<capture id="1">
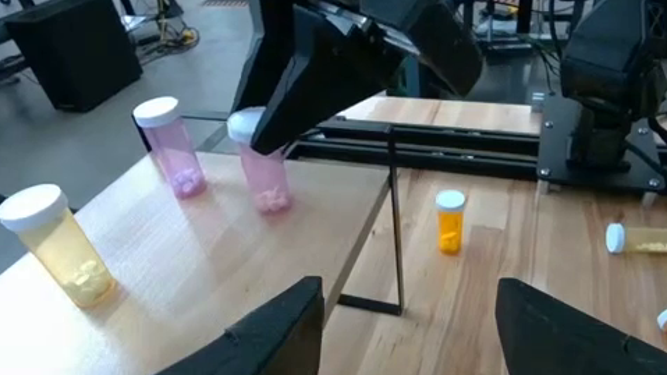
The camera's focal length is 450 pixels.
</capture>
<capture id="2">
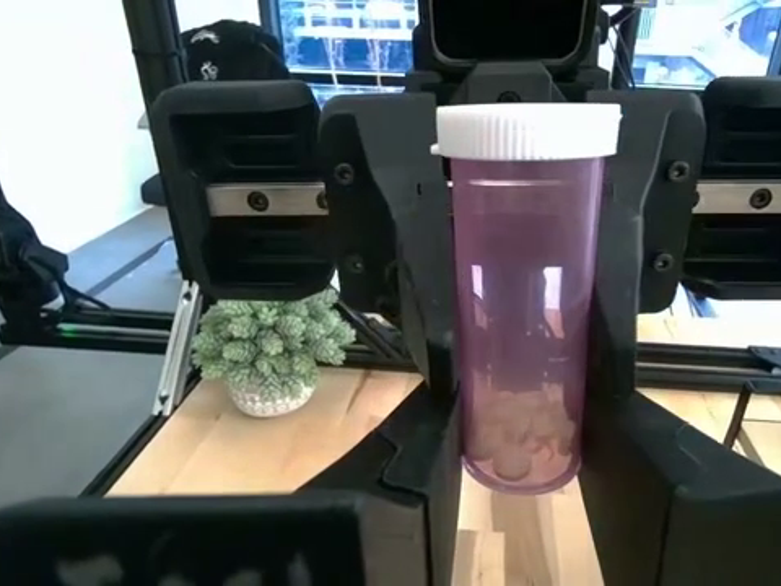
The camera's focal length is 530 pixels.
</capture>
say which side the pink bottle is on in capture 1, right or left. left
